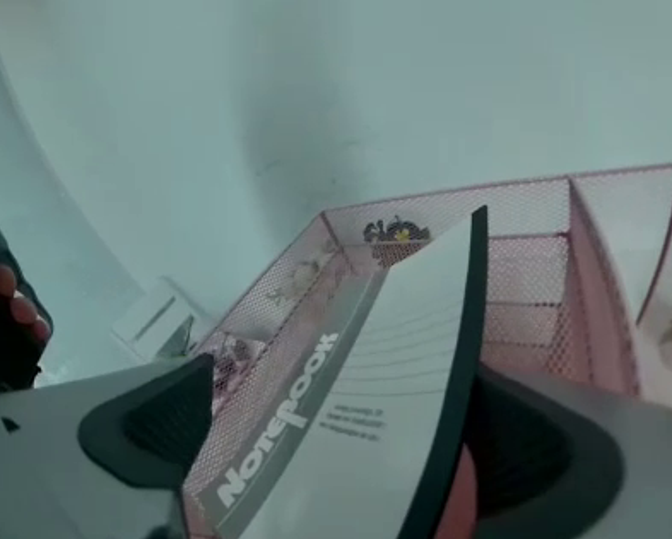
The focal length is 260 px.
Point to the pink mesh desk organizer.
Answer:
(636, 257)

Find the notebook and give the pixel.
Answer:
[346, 390]

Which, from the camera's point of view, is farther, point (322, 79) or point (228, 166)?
point (228, 166)

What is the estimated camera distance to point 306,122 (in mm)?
396

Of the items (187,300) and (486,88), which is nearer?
(486,88)

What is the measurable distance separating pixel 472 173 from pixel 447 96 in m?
0.121

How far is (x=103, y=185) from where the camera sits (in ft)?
2.584

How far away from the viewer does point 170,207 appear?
27.29 inches

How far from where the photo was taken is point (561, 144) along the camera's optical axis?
271 mm

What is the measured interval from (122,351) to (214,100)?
1146 mm

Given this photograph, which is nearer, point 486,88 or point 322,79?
point 486,88

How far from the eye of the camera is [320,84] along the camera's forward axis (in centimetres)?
34.2

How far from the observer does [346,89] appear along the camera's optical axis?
33.6 cm

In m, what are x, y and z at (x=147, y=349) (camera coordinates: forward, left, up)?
(0.905, 0.760, -0.346)

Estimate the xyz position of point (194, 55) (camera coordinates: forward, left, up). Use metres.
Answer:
(0.367, 0.282, 0.416)

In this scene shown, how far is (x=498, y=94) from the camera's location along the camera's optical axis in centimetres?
26.5

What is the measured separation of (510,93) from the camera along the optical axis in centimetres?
25.7

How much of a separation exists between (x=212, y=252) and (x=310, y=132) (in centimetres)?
51.2

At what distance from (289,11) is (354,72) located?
0.466 ft
